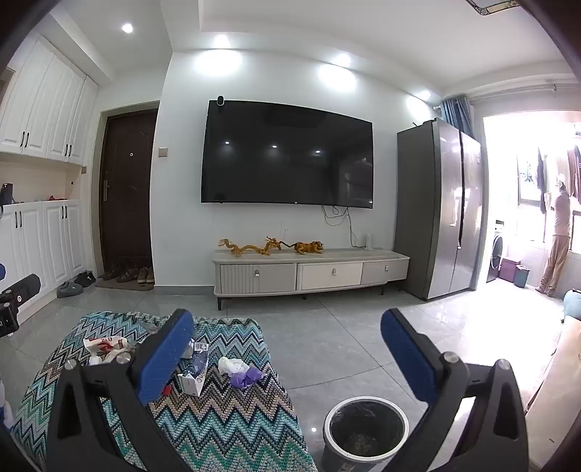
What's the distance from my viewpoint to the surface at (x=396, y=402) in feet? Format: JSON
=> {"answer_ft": 2.4}
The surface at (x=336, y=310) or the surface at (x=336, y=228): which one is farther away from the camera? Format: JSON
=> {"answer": "surface at (x=336, y=228)"}
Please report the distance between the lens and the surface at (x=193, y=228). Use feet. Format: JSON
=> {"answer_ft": 5.7}
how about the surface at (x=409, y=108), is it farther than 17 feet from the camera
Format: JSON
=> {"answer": false}
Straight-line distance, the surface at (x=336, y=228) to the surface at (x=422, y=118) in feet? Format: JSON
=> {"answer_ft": 6.2}
